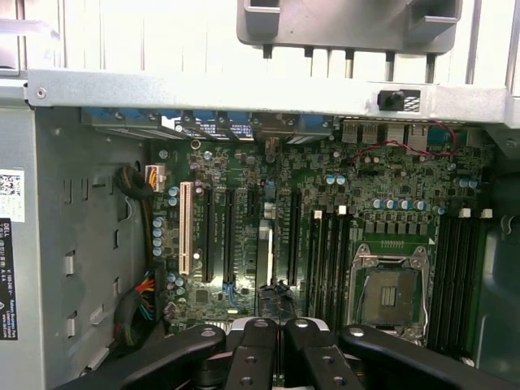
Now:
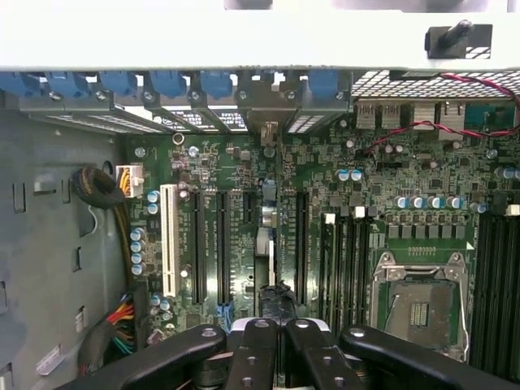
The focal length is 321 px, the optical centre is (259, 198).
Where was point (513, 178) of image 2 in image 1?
[467, 187]
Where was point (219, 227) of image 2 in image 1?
[227, 219]
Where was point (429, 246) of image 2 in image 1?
[398, 240]
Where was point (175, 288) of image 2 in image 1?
[189, 267]
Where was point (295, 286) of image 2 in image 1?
[287, 270]
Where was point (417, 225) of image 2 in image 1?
[389, 222]
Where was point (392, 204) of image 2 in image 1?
[370, 204]
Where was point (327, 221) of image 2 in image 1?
[316, 216]
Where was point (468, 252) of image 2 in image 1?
[430, 246]
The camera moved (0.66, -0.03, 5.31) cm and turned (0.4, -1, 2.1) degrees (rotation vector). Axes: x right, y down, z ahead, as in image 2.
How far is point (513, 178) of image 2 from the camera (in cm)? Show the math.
Match in image 1: (467, 187)
Lens distortion: small
With the camera's turn undone = (467, 187) rotated by (-0.4, 1, -2.1) degrees = (474, 181)
Shift in x = 474 - 513 = -39 px
Pixels from centre = 474 - 259 = 215 px
Depth = (focal length × move right - pixels from centre × move ahead) / shift = (321 × 0.66 - 215 × 5.31) / (-39) = (211.86 - 1141.65) / (-39) = -929.79 / (-39) = 23.8 cm
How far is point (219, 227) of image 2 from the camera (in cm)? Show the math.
Match in image 1: (227, 219)
Lens distortion: small
With the camera's turn undone = (227, 219) rotated by (-0.4, 1, -2.1) degrees = (233, 222)
Shift in x = 233 - 219 = 14 px
Pixels from centre = 233 - 259 = -26 px
Depth = (focal length × move right - pixels from centre × move ahead) / shift = (321 × 0.66 - (-26) × 5.31) / 14 = (211.86 - (-138.06)) / 14 = 349.92 / 14 = 25.0 cm
